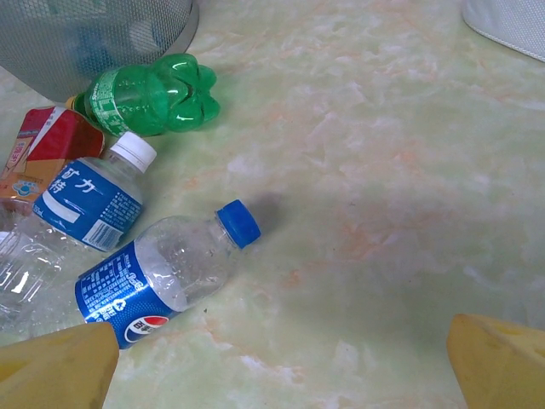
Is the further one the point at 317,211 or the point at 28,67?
the point at 28,67

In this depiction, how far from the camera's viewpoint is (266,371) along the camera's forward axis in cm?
20.1

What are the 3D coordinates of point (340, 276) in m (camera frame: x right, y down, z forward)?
(0.042, 0.046, 0.214)

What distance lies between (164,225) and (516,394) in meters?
0.184

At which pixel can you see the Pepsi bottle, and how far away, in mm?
[162,285], 191 mm

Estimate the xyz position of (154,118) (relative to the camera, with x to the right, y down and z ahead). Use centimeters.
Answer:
(-10.0, -7.2, 27.4)

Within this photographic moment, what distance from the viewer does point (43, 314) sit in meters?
0.190

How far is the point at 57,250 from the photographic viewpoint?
0.735 ft

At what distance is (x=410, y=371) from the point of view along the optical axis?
18.0 cm

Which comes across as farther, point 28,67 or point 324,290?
point 28,67

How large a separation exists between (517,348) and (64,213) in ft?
0.824

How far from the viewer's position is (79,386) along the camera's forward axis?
0.256 ft

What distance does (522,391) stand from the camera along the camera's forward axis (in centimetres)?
6.6

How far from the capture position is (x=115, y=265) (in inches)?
7.77

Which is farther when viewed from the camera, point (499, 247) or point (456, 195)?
point (456, 195)

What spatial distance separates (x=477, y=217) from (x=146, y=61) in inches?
12.88

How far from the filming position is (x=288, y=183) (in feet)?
0.835

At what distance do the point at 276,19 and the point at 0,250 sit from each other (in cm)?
32.0
